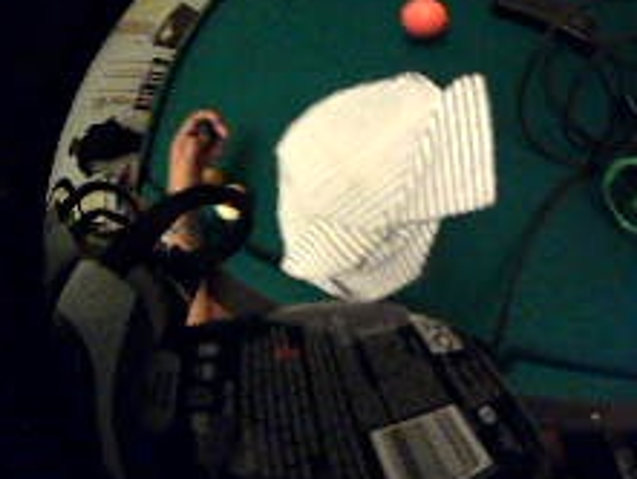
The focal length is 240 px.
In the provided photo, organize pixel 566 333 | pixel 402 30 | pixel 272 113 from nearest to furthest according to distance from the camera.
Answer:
pixel 566 333, pixel 402 30, pixel 272 113

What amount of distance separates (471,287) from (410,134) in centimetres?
19.8

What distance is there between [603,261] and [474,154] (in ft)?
0.735

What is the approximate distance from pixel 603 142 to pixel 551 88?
98 mm

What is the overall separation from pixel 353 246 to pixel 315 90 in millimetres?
244

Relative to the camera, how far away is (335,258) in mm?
288

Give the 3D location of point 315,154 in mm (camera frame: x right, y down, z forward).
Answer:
(-9, -110, 304)

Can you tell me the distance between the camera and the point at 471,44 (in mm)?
191

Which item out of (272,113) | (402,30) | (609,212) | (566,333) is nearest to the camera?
(609,212)

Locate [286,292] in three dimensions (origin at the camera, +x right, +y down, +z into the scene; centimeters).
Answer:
(-5.2, 7.9, 36.3)

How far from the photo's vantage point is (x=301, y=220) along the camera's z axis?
0.327 m

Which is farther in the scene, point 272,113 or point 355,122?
point 272,113

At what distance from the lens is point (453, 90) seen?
0.188m

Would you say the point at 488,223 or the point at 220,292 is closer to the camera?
the point at 488,223

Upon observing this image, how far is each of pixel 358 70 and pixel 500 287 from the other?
0.352 m

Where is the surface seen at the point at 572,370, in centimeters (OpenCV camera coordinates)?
(29.5, 18.3, 13.9)

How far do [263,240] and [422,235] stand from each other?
0.862ft

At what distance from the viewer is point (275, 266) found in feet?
1.238

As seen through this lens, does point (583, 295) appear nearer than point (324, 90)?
Yes

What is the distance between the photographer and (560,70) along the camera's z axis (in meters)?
0.127

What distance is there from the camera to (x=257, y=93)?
1.293 ft

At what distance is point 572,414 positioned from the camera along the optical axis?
0.463ft

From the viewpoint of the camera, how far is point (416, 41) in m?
0.231
